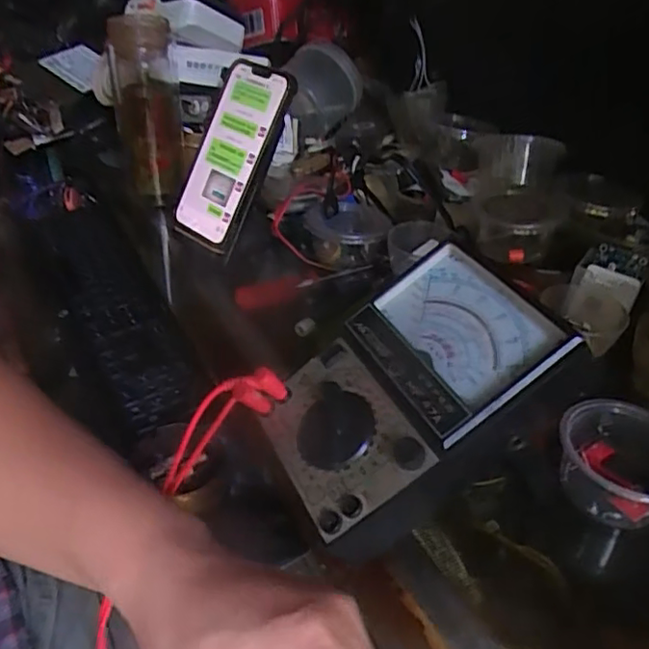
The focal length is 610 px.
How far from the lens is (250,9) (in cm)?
69.0

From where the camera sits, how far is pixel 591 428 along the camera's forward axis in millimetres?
402

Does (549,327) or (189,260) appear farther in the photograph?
(189,260)

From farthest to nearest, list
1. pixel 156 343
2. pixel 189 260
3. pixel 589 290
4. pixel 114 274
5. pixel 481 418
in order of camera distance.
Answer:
pixel 114 274 → pixel 156 343 → pixel 189 260 → pixel 589 290 → pixel 481 418

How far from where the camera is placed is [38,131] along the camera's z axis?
76.0 centimetres

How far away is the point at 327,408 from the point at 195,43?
472 millimetres

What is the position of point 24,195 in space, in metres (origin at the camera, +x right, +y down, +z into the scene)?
(-0.426, -0.182, 0.868)

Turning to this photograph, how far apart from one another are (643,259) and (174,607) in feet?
1.44

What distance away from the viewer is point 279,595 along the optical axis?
0.821 feet

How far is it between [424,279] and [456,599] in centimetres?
17.9

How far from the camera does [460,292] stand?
352 millimetres

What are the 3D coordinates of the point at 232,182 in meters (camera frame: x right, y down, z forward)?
(-0.082, -0.126, 0.543)

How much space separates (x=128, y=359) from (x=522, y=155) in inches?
16.90

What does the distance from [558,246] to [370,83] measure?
32.0 centimetres

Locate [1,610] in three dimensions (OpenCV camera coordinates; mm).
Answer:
(-269, 238, 509)

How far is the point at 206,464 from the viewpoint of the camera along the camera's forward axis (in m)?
0.52

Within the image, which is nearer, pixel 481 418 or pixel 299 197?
pixel 481 418

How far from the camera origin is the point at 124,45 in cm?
56.2

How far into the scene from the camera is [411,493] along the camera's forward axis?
1.004ft

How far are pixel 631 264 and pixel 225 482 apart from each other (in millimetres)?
384

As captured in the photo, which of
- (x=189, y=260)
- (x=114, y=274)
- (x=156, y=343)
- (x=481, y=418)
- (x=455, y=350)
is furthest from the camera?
(x=114, y=274)

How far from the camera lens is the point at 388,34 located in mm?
784
